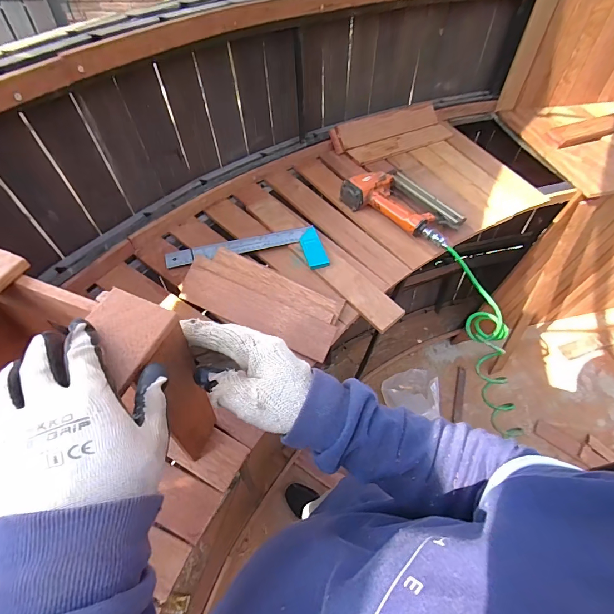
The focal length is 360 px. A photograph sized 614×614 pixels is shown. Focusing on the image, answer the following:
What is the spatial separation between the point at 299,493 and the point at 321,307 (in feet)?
2.855

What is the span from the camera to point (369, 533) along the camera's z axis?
0.316 meters

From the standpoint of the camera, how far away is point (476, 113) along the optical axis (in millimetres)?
1218

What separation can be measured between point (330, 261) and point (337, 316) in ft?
0.469

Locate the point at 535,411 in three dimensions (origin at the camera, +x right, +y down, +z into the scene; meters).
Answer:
(0.974, 0.444, 1.529)

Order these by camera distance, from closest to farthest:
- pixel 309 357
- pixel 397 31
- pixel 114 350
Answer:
pixel 114 350, pixel 309 357, pixel 397 31

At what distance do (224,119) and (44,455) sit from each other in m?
0.787

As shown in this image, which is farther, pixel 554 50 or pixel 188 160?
pixel 554 50

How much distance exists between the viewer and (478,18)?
1073 millimetres

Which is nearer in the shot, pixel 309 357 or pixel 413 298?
pixel 309 357

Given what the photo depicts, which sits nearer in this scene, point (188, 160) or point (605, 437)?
point (188, 160)

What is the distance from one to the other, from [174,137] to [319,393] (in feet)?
2.144

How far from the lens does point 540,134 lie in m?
1.115

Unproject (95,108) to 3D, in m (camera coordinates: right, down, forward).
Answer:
(-0.354, -0.333, 0.603)

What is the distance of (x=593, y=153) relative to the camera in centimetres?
109.7

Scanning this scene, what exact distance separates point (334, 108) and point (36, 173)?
28.64 inches

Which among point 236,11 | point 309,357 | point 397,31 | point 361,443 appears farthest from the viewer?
point 397,31

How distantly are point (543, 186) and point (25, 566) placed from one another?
134.6 cm

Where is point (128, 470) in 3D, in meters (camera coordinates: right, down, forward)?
(-0.104, 0.095, 0.209)

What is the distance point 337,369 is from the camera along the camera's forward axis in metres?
1.513

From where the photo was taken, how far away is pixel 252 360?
335mm

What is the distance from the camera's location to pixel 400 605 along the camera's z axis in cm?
18.9

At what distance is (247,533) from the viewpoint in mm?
1167
